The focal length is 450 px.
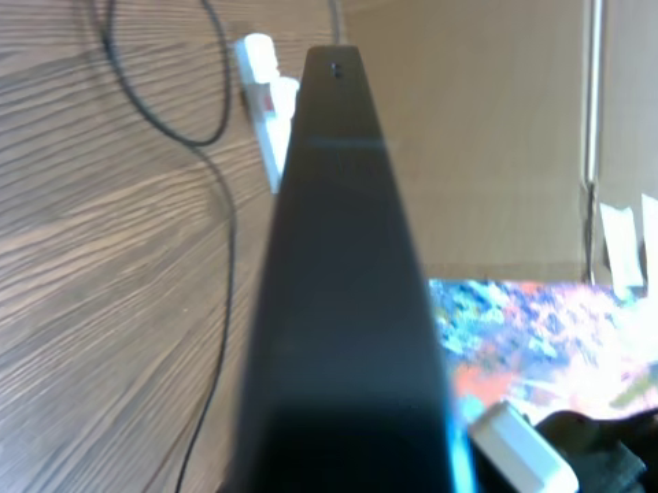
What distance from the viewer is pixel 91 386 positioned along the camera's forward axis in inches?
14.78

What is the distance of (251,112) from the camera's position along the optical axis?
586mm

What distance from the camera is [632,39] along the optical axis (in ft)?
2.379

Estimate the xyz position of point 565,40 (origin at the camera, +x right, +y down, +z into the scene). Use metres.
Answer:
(0.410, -0.358, 0.760)

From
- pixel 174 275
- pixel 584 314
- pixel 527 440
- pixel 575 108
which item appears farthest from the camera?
pixel 584 314

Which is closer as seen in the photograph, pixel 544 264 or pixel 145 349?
pixel 145 349

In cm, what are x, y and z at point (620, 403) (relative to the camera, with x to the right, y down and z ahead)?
(67.5, 36.4, 101.0)

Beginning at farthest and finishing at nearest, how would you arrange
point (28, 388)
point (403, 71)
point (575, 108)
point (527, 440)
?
point (403, 71), point (575, 108), point (28, 388), point (527, 440)

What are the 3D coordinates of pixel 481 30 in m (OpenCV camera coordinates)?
(0.278, -0.393, 0.801)

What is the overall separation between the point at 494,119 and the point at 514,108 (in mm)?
41

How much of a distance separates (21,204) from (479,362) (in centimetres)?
104.3

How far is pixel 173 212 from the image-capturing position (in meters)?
0.462

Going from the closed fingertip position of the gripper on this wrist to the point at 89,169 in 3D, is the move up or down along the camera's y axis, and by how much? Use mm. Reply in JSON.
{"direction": "up", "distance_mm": 99}

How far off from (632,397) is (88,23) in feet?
3.964

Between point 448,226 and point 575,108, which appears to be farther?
point 448,226

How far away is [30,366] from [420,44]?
0.809m

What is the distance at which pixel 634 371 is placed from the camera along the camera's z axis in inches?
37.92

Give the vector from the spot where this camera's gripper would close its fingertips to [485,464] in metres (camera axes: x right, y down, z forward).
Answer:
(0.064, 0.056, 0.086)

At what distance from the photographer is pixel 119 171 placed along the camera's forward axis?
40.4 centimetres

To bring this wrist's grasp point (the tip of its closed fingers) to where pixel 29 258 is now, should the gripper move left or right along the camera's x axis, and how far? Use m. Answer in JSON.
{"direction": "left", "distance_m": 0.222}

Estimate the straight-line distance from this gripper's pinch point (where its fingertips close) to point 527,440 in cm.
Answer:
12.5

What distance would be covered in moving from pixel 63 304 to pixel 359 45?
2.480 feet

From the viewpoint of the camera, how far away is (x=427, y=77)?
870mm

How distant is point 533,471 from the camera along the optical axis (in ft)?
0.563

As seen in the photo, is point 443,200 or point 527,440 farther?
point 443,200

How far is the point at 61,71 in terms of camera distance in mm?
355

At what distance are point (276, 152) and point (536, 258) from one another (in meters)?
0.628
